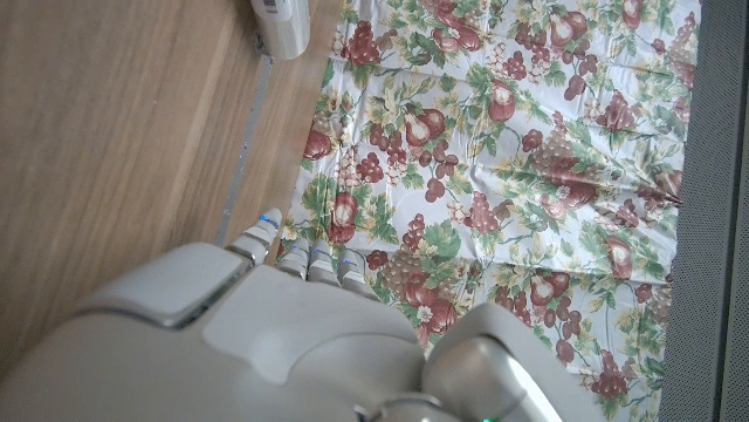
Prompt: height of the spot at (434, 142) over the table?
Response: Its height is 25.9 centimetres.

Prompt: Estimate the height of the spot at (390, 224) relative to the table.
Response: It's 20.0 centimetres up.

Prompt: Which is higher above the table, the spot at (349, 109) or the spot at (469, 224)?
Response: It's the spot at (469, 224).

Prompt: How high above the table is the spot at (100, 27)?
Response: Its height is 0.0 centimetres.

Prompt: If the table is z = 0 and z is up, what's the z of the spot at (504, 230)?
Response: It's 44.6 centimetres up.

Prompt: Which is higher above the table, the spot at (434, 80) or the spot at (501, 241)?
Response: It's the spot at (501, 241).

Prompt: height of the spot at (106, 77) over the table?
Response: Its height is 0.0 centimetres.

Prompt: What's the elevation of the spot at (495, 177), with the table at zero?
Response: It's 41.6 centimetres up.

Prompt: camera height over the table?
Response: It's 11.2 centimetres up.

